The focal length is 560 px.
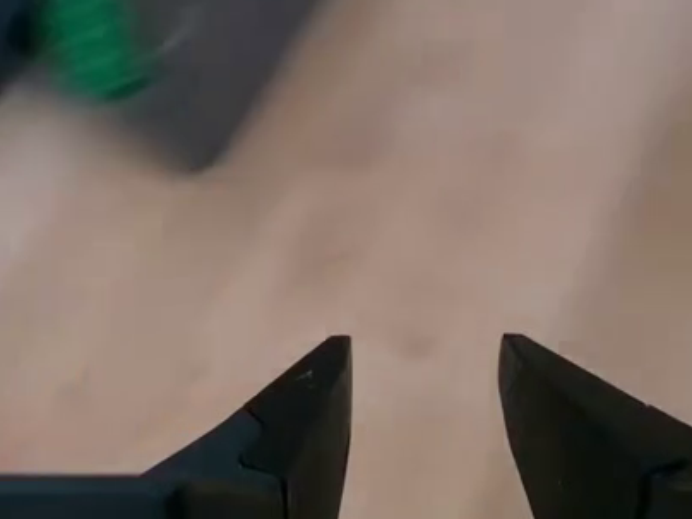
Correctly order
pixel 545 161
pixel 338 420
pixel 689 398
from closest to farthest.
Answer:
pixel 338 420 → pixel 689 398 → pixel 545 161

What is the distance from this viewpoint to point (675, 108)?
25.5 centimetres

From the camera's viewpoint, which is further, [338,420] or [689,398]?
[689,398]

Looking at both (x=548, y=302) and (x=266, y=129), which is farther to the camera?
(x=266, y=129)

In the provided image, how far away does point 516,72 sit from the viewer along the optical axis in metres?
0.267

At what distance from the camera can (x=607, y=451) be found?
2.46 inches

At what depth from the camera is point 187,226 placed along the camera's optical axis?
0.263 m

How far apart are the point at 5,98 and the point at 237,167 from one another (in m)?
0.129

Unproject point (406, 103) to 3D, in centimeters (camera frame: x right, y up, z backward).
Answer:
(3.0, 7.5, -26.8)

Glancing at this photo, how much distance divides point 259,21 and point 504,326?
19.5 centimetres

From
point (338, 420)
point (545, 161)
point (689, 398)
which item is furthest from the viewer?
point (545, 161)

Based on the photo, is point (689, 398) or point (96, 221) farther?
point (96, 221)

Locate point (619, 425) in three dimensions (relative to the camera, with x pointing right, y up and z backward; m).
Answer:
(0.034, -0.020, -0.066)

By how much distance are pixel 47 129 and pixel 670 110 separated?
0.996 feet

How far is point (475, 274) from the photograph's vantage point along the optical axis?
244 mm

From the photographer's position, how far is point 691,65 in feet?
0.851

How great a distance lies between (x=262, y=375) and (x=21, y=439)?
109mm

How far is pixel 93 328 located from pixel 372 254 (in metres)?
0.131

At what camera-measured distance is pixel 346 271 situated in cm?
25.0

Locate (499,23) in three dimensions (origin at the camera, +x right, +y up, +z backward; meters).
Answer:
(0.077, 0.118, -0.275)

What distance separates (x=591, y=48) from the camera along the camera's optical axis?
0.267 m

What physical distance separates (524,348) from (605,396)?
2.2cm

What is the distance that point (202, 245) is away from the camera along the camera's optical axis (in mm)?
259
